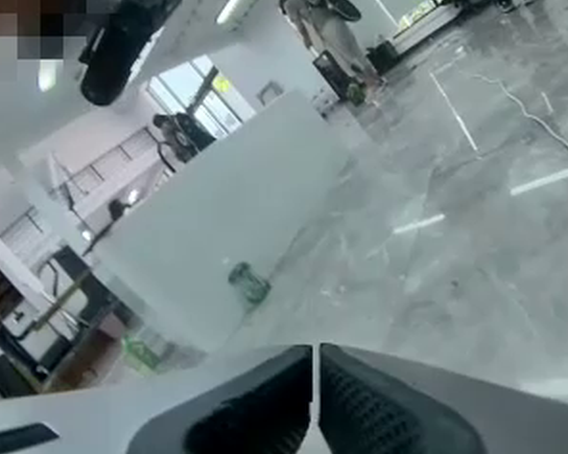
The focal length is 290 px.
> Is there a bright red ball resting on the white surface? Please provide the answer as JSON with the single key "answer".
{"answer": "no"}
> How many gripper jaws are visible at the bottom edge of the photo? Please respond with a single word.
Two
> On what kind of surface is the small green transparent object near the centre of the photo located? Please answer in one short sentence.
It is on a plain white surface.
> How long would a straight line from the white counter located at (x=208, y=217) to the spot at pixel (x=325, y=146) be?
Around 88.2 cm
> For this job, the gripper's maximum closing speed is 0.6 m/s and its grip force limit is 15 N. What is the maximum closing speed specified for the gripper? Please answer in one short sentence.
The maximum closing speed specified for the gripper is 0.6 m/s.
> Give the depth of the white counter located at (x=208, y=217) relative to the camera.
Around 113.1 cm
